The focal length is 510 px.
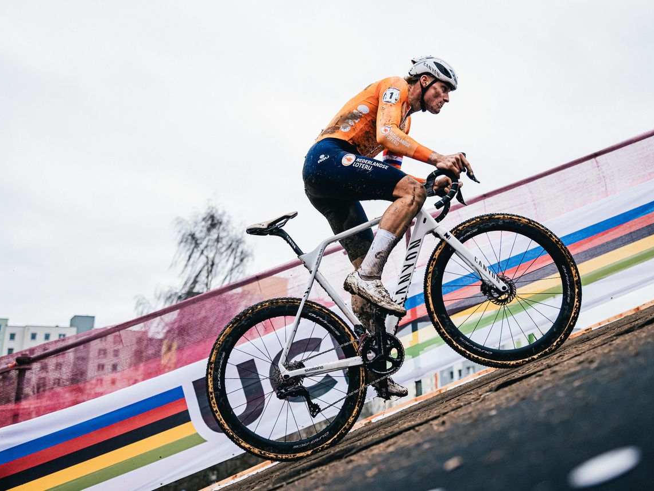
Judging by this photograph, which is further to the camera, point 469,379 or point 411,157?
point 469,379

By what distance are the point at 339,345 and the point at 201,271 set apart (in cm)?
2345

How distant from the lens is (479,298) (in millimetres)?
4419

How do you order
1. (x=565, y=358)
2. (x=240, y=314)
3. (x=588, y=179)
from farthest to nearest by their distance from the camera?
1. (x=588, y=179)
2. (x=240, y=314)
3. (x=565, y=358)

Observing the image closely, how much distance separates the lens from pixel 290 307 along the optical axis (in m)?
3.15

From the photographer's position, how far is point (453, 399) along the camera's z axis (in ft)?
9.73

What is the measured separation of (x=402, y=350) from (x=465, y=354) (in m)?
0.40

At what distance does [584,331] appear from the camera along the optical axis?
16.0 feet

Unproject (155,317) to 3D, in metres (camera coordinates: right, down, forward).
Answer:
(-1.79, 0.75, 5.33)

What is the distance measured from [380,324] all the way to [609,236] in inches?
154

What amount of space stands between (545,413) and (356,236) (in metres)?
1.97

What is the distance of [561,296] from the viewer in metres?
3.45

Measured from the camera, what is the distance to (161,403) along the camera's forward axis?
481 cm

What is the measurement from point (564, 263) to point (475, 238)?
56 centimetres

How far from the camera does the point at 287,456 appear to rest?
9.83ft

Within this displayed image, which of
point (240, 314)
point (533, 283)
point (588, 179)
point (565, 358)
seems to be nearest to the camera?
point (565, 358)

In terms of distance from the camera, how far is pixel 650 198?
235 inches

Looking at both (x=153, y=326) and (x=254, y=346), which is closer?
(x=254, y=346)

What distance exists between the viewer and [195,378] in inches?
194

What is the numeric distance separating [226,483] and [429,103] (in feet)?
11.6

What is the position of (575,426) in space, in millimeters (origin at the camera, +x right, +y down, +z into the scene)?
(759, 551, 1588)

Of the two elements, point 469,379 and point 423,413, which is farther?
point 469,379

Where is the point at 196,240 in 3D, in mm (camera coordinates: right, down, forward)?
(-6649, -278, 25976)
